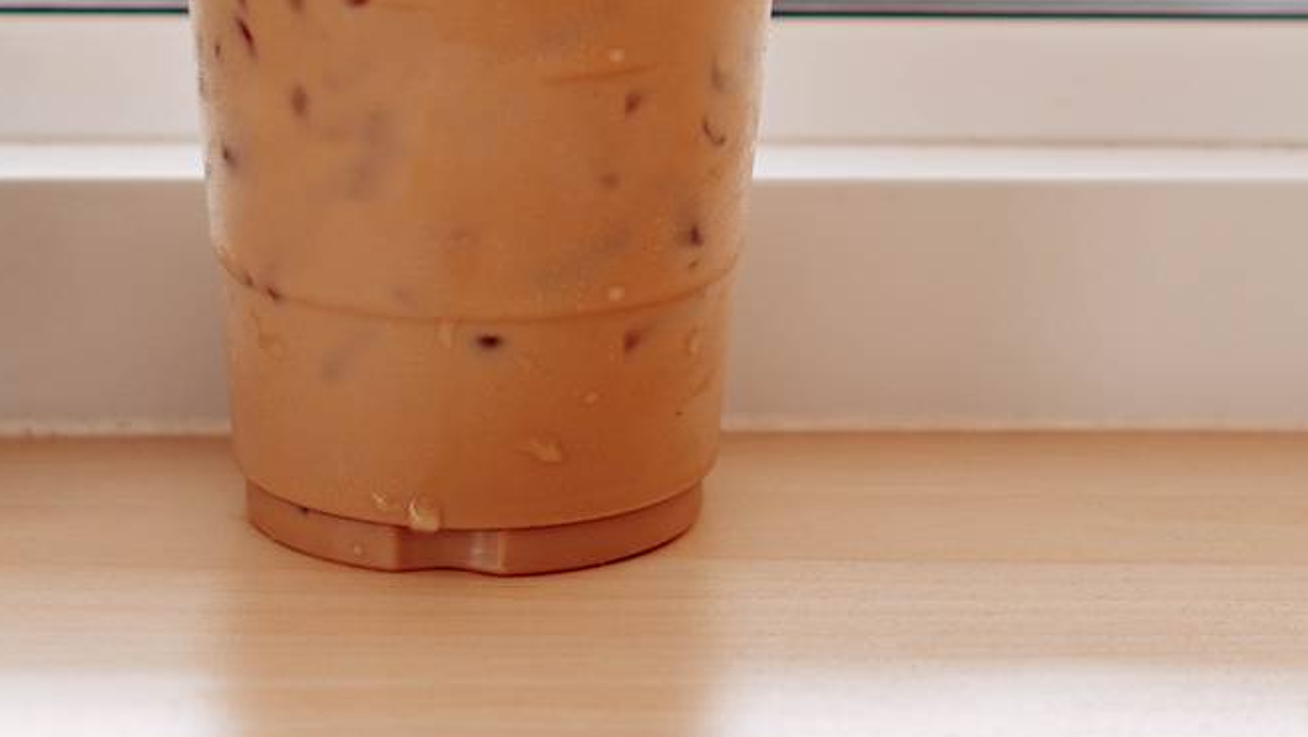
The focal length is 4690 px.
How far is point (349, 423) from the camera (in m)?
0.631
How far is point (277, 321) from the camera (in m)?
0.633
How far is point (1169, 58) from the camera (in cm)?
71.4
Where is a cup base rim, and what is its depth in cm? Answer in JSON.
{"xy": [470, 544], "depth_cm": 63.4}
